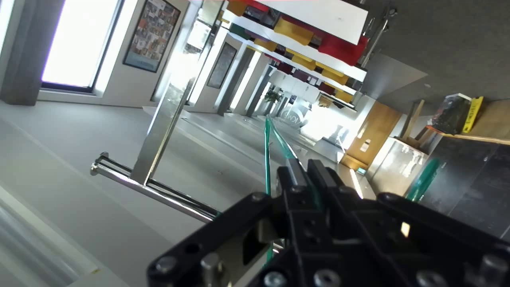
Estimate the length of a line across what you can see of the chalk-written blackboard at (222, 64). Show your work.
Real size ≈ 114.7 cm
Edge pixels: (212, 87), (231, 45)
Size in the image = √((231 − 212)² + (87 − 45)²) = 46 px
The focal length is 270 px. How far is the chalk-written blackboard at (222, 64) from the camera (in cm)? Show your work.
Distance = focal length × real size ÷ size in the image = 270 × 114.7 ÷ 46 = 673.2 cm
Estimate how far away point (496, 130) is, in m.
3.716
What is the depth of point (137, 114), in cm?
489.9
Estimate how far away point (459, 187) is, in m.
3.884
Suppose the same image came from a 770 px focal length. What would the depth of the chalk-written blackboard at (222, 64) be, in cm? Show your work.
Distance = focal length × real size ÷ size in the image = 770 × 114.7 ÷ 46 = 1920.0 cm
